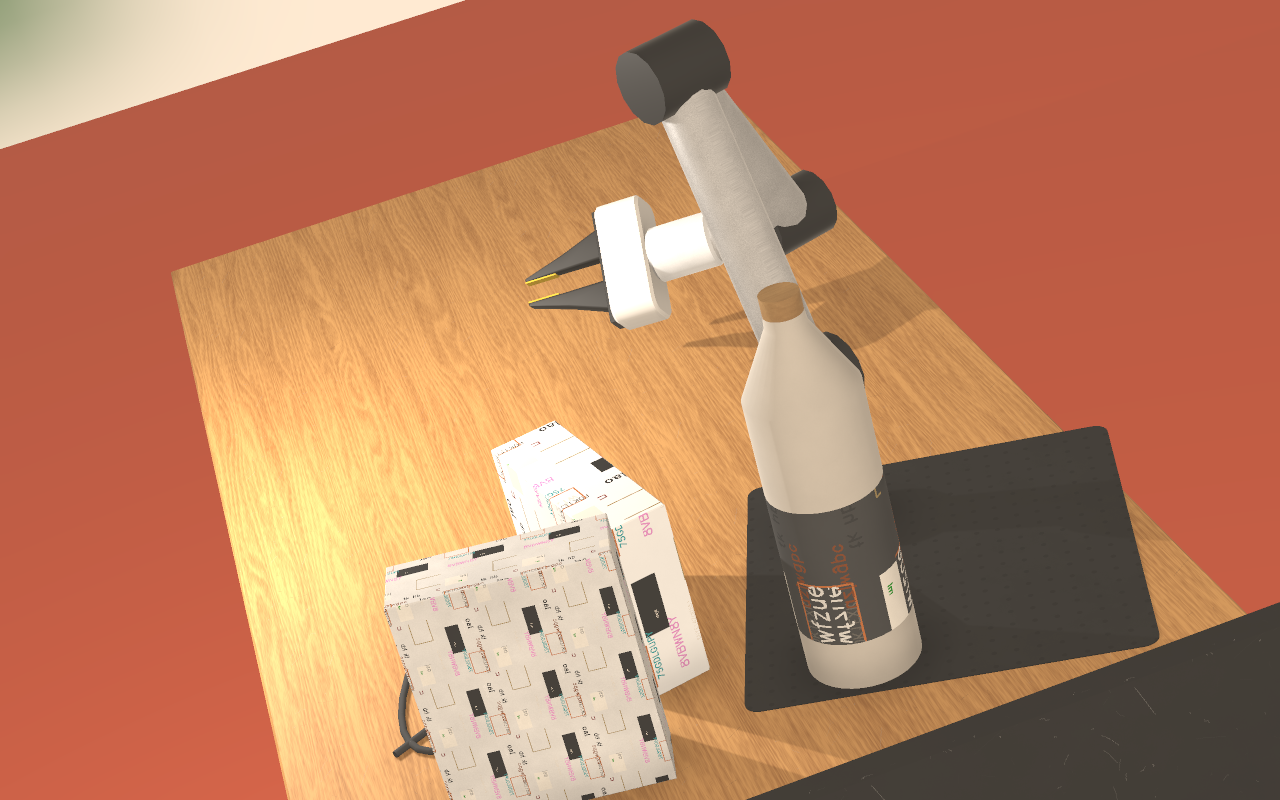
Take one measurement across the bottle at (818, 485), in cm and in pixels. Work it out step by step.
Physical span ≈ 8.7 cm
Endpoints: (765, 499), (882, 470)
Span in pixels = √((882 - 765)² + (499 - 470)²) = 121 px
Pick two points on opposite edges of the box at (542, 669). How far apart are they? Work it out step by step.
Physical span ≈ 16.6 cm
Endpoints: (416, 701), (644, 644)
Span in pixels = √((644 - 416)² + (701 - 644)²) = 235 px
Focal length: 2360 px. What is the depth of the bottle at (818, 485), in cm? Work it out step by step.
Depth = focal length × physical span / span in pixels = 2360 × 8.7 / 121 = 169.7 cm
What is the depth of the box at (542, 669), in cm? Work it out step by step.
Depth = focal length × physical span / span in pixels = 2360 × 16.6 / 235 = 166.7 cm
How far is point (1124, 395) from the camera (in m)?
3.623
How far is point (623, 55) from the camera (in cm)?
182.6
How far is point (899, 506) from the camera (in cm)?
195.9
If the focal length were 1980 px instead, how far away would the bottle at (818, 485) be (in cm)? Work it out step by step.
Depth = focal length × physical span / span in pixels = 1980 × 8.7 / 121 = 142.4 cm
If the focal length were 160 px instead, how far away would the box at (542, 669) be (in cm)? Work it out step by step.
Depth = focal length × physical span / span in pixels = 160 × 16.6 / 235 = 11.3 cm
